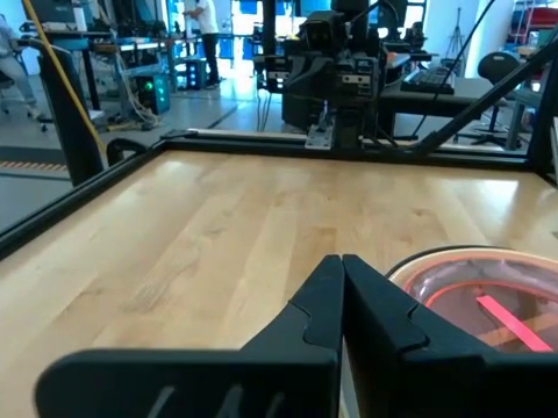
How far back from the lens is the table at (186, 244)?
Maybe 440 millimeters.
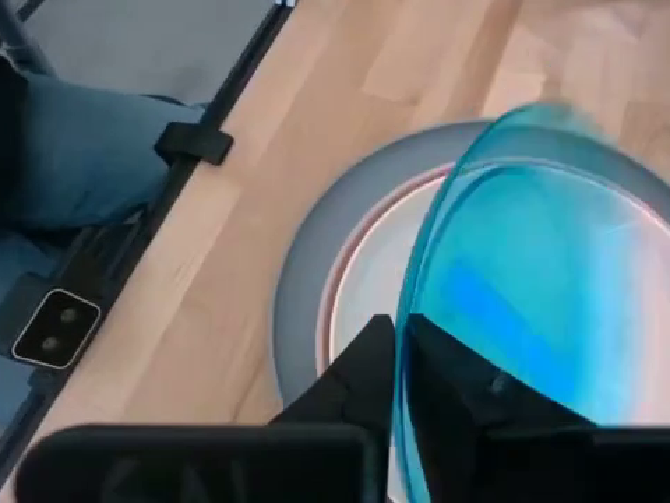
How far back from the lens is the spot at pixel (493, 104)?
Maybe 324 millimeters.
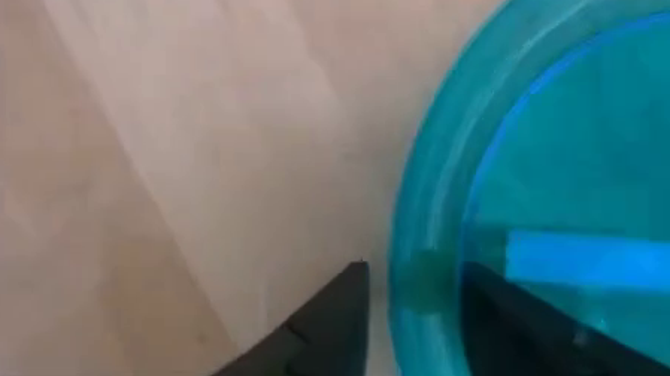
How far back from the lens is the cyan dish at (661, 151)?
Maybe 109 millimeters.
